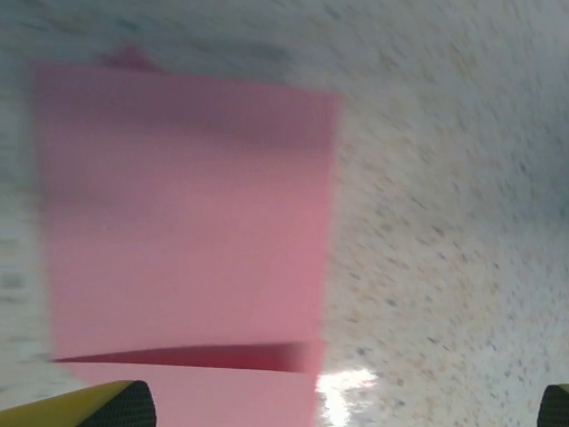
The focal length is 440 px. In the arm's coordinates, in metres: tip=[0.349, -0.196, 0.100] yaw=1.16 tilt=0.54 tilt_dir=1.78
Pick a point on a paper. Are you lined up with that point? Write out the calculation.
Paper: at (186, 195)
Spot straight below the gripper: (246, 296)
Gap right in the picture ≈ -0.021 m
Gap up in the picture ≈ 0.041 m
Picture right, in the arm's axes = (cos(yaw), sin(yaw)) = (cos(1.16), sin(1.16)) = (0.399, 0.917)
Picture up, in the arm's axes = (-sin(yaw), cos(yaw)) = (-0.917, 0.399)
Move = gap right * picture right + gap up * picture up = -0.021 * (0.399, 0.917) + 0.041 * (-0.917, 0.399) = (-0.046, -0.003) m
Target = tip + move = (0.349, -0.196) + (-0.046, -0.003) = (0.303, -0.199) m
Length of the move = sqrt((-0.046)^2 + (-0.003)^2) = 0.046 m
Lined up (within 0.02 m)? 0.046 >= 0.02, so no
